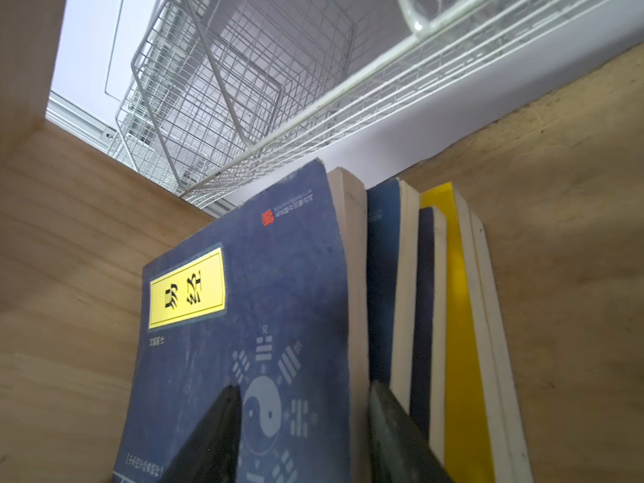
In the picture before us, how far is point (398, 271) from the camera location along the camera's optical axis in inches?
4.55

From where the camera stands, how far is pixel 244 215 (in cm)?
13.9

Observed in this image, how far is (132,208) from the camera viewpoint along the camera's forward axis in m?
0.23

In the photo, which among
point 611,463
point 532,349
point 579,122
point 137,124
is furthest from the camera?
point 137,124

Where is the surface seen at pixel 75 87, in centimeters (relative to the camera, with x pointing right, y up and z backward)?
(-34.3, 20.0, -40.7)

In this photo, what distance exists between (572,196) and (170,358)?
0.668ft

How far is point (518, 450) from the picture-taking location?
10.9 cm

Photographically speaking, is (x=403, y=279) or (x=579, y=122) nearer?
(x=403, y=279)

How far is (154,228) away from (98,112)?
33.5cm

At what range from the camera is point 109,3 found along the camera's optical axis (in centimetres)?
29.3

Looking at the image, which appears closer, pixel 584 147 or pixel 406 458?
pixel 406 458

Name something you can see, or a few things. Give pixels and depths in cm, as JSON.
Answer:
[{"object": "navy book", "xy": [247, 293], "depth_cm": 12.9}, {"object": "yellow book", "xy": [459, 341], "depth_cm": 11.3}]

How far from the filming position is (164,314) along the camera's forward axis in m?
0.18

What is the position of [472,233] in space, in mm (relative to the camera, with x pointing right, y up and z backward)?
(64, 4, -141)

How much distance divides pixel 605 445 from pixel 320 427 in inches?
3.31

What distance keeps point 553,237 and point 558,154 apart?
0.127ft

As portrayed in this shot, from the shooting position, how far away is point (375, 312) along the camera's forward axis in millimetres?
112

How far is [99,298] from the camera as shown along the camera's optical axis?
212mm
